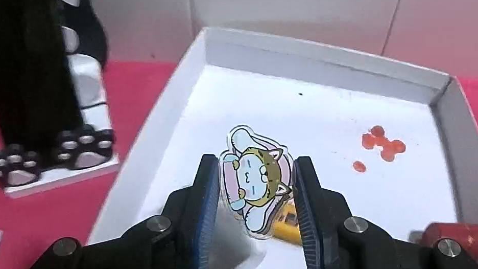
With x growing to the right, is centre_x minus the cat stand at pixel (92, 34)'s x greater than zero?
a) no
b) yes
b
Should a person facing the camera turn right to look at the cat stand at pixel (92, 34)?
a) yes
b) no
a
